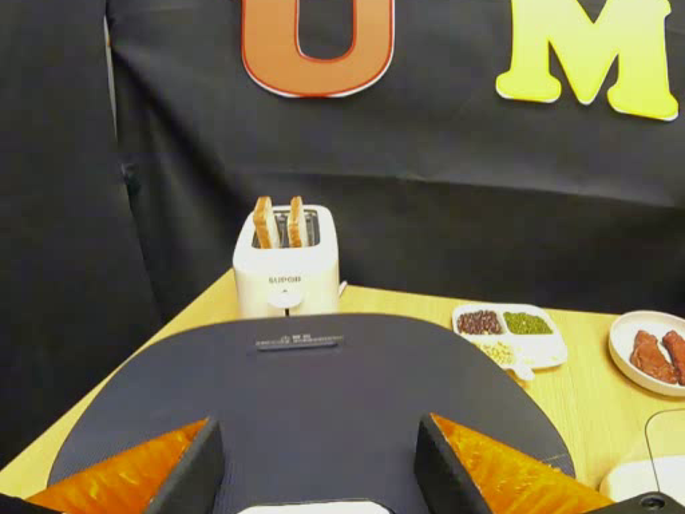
the depth at the spot at [295, 40], in m? Round it. Answer: I'd estimate 0.67 metres.
Check which of the spot at [153, 473] and the spot at [436, 155] is farther from the camera. Answer: The more distant is the spot at [436, 155].
Which is farther away in this picture, the spot at [522, 380] or the spot at [468, 457]? Answer: The spot at [522, 380], by depth.
